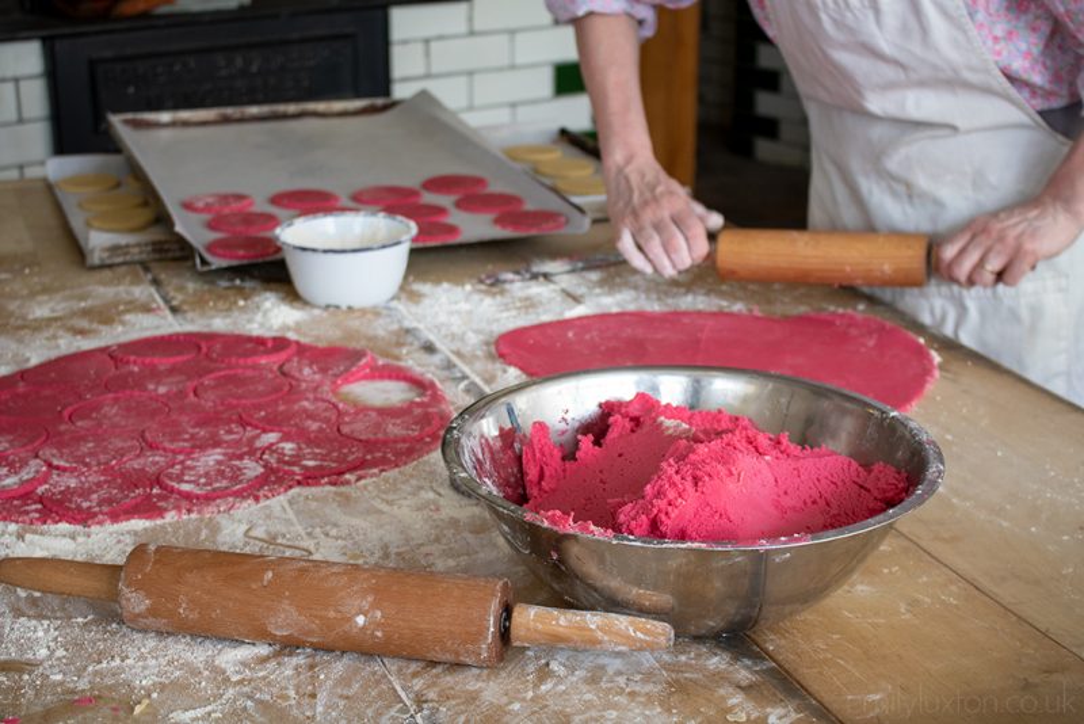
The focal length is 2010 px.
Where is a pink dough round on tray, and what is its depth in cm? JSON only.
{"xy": [243, 247], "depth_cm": 217.2}
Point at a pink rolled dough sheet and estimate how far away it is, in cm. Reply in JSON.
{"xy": [736, 345], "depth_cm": 199.7}
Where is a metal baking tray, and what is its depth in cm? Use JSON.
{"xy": [320, 160], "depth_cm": 250.1}
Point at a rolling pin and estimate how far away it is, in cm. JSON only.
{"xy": [821, 256], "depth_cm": 200.3}
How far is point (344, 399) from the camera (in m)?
1.89
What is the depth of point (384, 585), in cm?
149.3
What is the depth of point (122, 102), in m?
3.05
